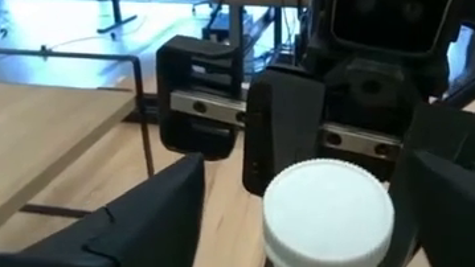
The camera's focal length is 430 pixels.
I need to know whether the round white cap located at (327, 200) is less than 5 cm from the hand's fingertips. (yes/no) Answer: yes
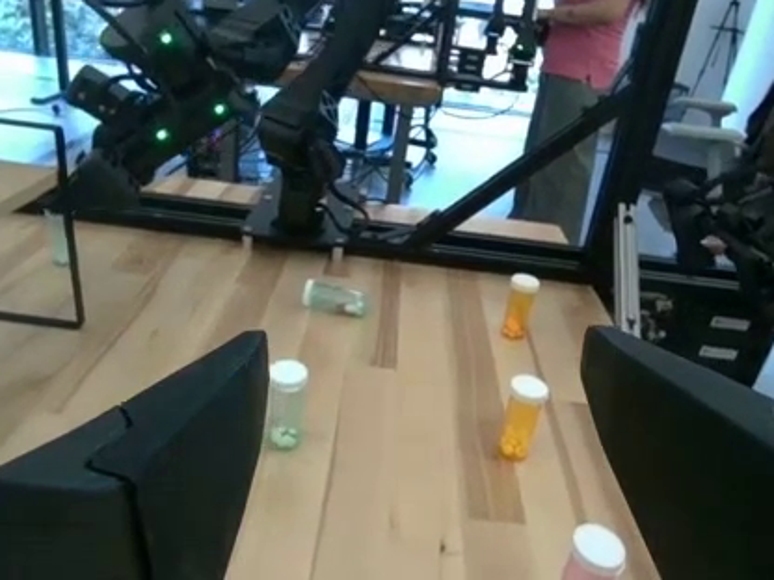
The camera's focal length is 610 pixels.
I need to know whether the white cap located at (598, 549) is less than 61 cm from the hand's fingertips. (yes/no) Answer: yes
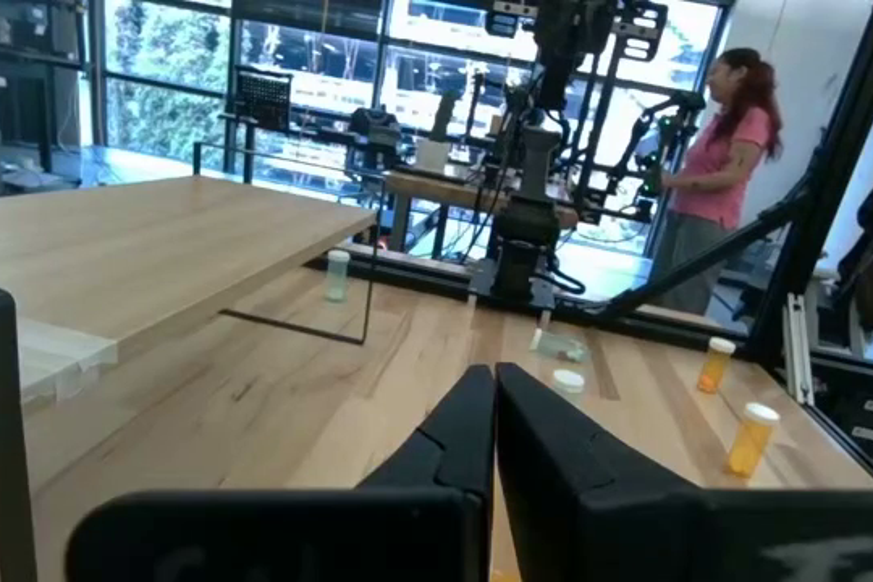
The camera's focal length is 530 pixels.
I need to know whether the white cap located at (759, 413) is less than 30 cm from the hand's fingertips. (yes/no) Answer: no
